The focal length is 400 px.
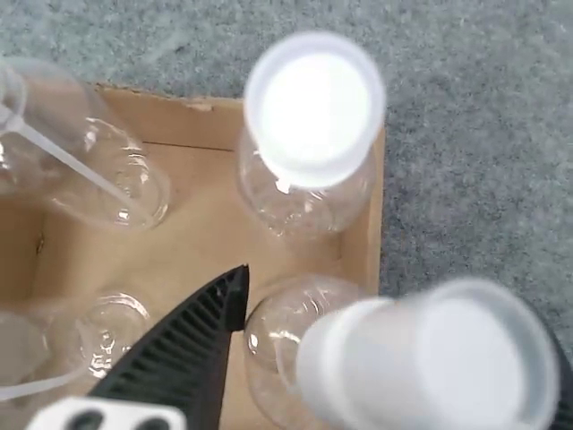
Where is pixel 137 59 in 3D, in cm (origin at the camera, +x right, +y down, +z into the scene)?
(-9.7, -9.6, 25.0)

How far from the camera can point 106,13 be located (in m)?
0.253

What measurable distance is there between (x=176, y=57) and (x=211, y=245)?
0.119 m

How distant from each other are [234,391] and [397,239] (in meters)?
0.128

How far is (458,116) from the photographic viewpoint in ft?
0.831

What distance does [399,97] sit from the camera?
0.254 m

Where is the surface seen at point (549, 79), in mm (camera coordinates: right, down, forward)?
(162, -87, 257)

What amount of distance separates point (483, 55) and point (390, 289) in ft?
0.528

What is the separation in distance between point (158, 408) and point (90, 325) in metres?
0.171

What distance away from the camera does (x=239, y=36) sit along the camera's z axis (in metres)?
0.255

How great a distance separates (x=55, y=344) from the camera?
21.8 centimetres

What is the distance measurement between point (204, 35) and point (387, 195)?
0.151 metres

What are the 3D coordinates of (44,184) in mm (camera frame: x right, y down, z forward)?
(-136, -17, 221)

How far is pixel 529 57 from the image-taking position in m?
0.260

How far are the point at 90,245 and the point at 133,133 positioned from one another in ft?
0.226

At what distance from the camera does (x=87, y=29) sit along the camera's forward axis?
0.252 m

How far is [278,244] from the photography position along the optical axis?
0.237 m

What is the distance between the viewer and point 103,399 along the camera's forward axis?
79 millimetres
